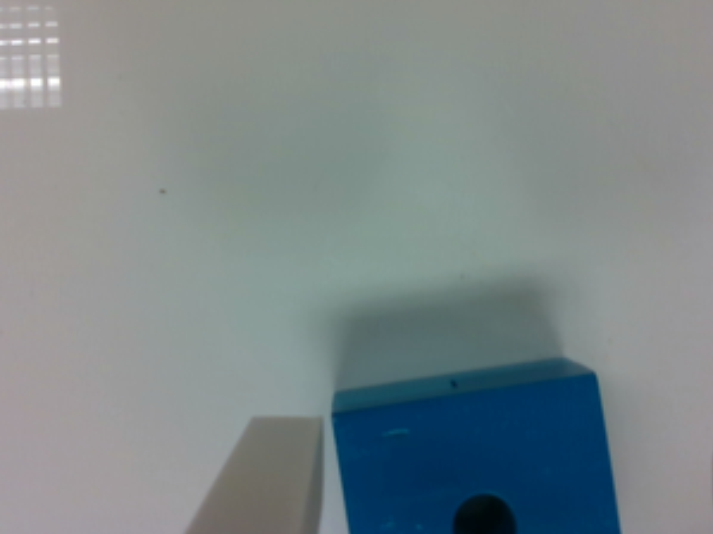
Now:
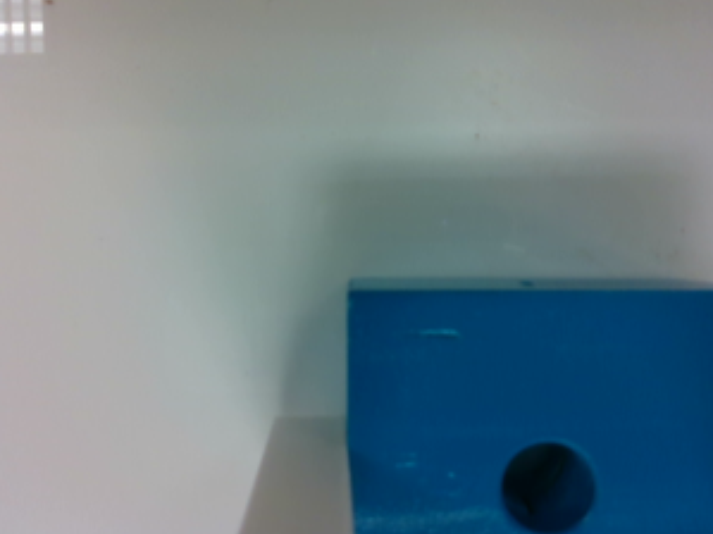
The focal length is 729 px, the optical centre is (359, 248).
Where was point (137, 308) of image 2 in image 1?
[217, 405]
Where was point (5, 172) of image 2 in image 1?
[126, 312]
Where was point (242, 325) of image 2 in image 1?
[291, 415]
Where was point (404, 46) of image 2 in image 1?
[401, 218]
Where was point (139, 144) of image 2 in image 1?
[218, 290]
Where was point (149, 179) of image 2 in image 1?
[225, 314]
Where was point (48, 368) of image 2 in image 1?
[156, 449]
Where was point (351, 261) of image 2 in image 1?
[368, 368]
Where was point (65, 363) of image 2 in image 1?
[167, 445]
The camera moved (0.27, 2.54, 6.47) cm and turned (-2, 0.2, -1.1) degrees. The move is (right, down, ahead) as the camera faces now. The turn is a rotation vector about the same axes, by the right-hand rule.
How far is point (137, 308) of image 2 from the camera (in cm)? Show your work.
In image 1: (217, 405)
Lens distortion: small
With the camera's turn undone = (217, 405) rotated by (2, -0.2, 1.1) degrees = (213, 376)
Parallax in x = 213 - 137 = 76 px
Pixels from centre = 213 - 359 = -146 px
Depth = (focal length * move right - pixels from centre * move ahead) / parallax = (729 * 0.27 - (-146) * 6.47) / 76 = (196.83 - (-944.62)) / 76 = 1141.45 / 76 = 15.0 cm
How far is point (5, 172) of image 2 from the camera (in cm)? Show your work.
In image 1: (126, 312)
Lens distortion: small
With the camera's turn undone = (126, 312) rotated by (2, -0.2, 1.1) degrees = (123, 282)
Parallax in x = 123 - 5 = 118 px
Pixels from centre = 123 - 359 = -236 px
Depth = (focal length * move right - pixels from centre * move ahead) / parallax = (729 * 0.27 - (-236) * 6.47) / 118 = (196.83 - (-1526.92)) / 118 = 1723.75 / 118 = 14.6 cm
